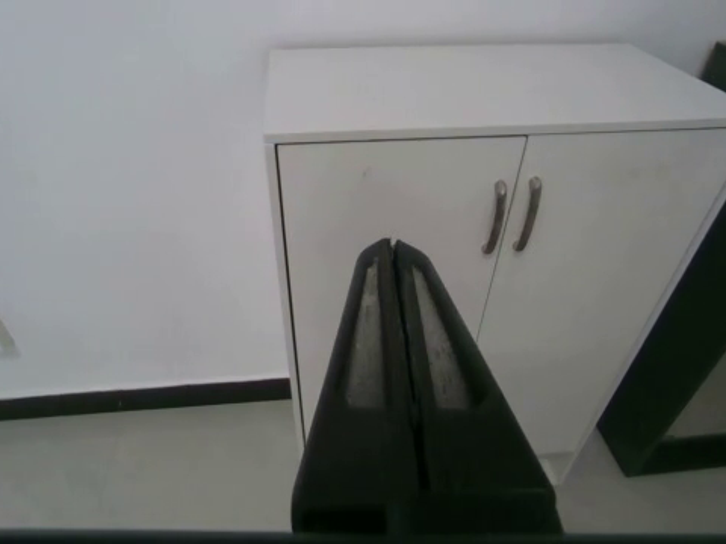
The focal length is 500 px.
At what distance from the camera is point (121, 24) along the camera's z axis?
0.621 metres

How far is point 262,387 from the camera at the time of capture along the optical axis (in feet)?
3.557

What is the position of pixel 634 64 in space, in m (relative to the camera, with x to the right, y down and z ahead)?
(0.342, -0.263, 0.632)

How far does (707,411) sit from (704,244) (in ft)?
1.051

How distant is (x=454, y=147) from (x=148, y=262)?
59.9cm

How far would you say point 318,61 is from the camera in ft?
2.016

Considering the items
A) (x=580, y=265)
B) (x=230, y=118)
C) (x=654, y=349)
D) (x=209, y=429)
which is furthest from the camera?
(x=209, y=429)

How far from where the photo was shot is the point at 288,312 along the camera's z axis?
0.559m

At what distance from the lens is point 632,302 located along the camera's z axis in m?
0.659

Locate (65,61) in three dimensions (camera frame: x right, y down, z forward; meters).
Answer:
(-0.387, -0.275, 0.635)

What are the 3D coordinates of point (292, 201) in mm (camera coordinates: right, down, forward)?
(-68, -67, 475)

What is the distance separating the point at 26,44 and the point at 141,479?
0.789m

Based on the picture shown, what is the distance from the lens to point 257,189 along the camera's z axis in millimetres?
785

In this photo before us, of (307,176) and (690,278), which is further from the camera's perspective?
(690,278)

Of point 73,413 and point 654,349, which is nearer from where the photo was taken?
point 654,349

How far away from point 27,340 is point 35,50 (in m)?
0.558

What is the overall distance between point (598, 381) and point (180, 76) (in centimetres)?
75.7

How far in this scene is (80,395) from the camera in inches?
40.45

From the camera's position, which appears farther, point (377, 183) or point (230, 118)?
point (230, 118)

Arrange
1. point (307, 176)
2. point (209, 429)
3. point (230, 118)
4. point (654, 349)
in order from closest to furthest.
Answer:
point (307, 176), point (230, 118), point (654, 349), point (209, 429)

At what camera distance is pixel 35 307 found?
2.873ft

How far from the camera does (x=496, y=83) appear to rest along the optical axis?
55.4cm

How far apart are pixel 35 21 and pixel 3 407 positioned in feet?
2.658
